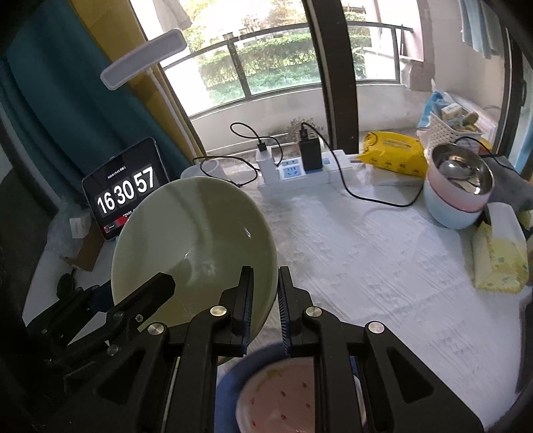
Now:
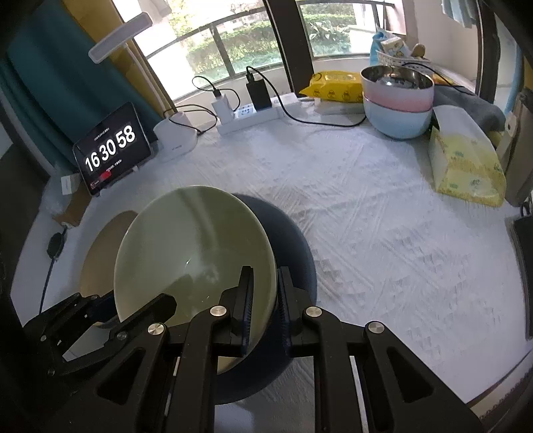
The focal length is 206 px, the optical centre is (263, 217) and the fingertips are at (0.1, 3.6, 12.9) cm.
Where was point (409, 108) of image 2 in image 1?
[469, 208]
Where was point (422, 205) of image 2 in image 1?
[463, 303]
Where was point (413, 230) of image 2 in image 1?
[454, 330]
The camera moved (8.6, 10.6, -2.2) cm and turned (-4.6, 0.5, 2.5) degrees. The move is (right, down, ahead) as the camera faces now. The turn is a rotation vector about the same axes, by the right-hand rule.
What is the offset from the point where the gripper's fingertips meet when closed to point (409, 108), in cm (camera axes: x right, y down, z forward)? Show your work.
Match in image 1: (469, 208)
Lens distortion: too large to triangulate
Depth by eye ~ 18.8 cm
Right of the camera ~ 19.1 cm
Down from the camera ~ -14.2 cm
From the fingertips = (right, down, depth) - fingertips = (19.1, -14.2, 18.8) - (0.1, 3.6, 12.9) = (19.0, -17.8, 5.9) cm
Would the fingertips close on that exact spot? no
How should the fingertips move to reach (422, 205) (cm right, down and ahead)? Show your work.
Match in image 1: (463, 303)
Lens distortion: too large to triangulate
Depth by eye ~ 18.8 cm
Right of the camera ~ 18.7 cm
Down from the camera ~ -1.4 cm
From the fingertips = (right, down, depth) - fingertips = (18.7, -1.4, 18.8) - (0.1, 3.6, 12.9) = (18.6, -5.0, 5.9) cm
Would the fingertips close on that exact spot? no
